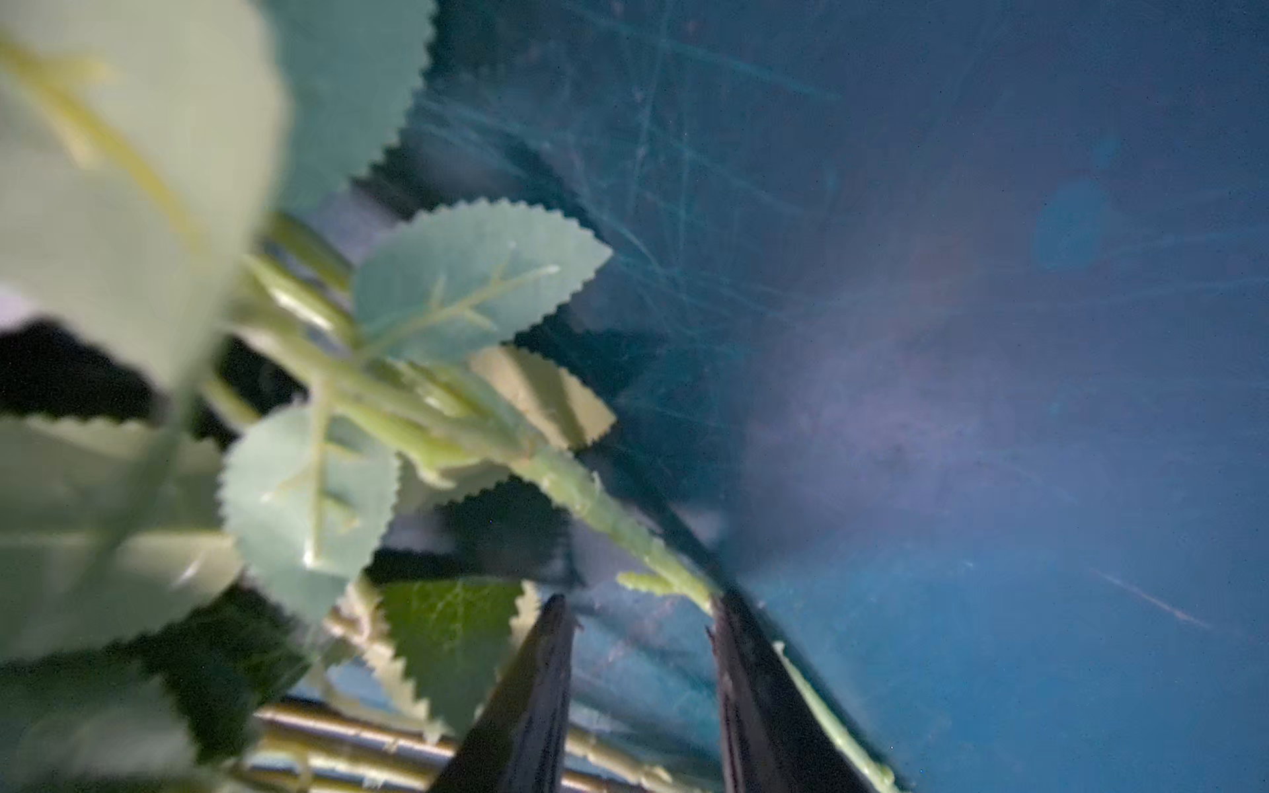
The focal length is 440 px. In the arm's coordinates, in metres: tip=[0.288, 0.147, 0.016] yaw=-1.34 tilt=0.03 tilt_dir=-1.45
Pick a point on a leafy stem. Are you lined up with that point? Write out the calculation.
Leafy stem: at (603, 514)
Spot straight below the gripper: (635, 596)
Offset right in the picture ~ -0.006 m
Offset up in the picture ~ 0.032 m
Picture right, in the arm's axes = (cos(yaw), sin(yaw)) = (cos(-1.34), sin(-1.34)) = (0.229, -0.973)
Picture up, in the arm's axes = (-sin(yaw), cos(yaw)) = (0.973, 0.229)
Move = offset right * picture right + offset up * picture up = -0.006 * (0.229, -0.973) + 0.032 * (0.973, 0.229) = (0.030, 0.013) m
Goal = tip + move = (0.288, 0.147) + (0.030, 0.013) = (0.318, 0.160) m
Length of the move = sqrt(0.030**2 + 0.013**2) = 0.033 m
Lined up (within 0.02 m)? 0.033 >= 0.02, so no
